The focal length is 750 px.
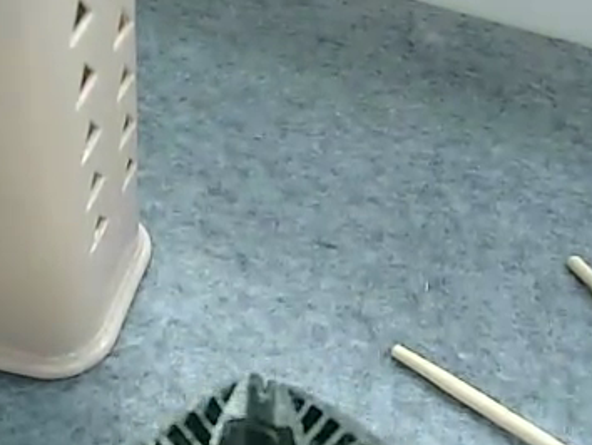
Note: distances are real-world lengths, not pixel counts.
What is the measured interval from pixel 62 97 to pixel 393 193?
0.169 metres

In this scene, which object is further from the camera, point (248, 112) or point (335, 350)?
point (248, 112)

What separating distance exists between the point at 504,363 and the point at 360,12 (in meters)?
0.238

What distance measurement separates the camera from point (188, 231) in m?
0.279

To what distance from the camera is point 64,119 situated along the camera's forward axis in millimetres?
172

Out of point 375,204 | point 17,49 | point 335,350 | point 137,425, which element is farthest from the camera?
point 375,204

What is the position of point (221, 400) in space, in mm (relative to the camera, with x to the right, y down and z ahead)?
(-13, 30, 126)

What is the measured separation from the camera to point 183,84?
34.8 cm

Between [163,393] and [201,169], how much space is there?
0.351ft

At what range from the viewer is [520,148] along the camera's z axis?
1.132ft

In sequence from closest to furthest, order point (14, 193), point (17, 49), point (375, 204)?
point (17, 49), point (14, 193), point (375, 204)

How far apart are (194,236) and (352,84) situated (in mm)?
131

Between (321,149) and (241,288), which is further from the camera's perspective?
(321,149)

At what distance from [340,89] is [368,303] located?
0.135 meters

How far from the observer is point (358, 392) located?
23.6 centimetres

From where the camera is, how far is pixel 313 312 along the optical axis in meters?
0.258

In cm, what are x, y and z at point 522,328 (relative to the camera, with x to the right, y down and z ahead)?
(8.0, 3.8, 26.4)

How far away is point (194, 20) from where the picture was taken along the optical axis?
0.390 meters

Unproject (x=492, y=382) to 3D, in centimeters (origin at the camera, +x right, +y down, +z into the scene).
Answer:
(6.5, 5.3, 24.6)

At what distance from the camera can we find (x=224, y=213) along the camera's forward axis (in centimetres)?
28.9

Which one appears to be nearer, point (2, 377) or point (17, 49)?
point (17, 49)

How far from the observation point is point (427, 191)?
1.029 ft

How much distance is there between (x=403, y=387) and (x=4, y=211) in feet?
0.430
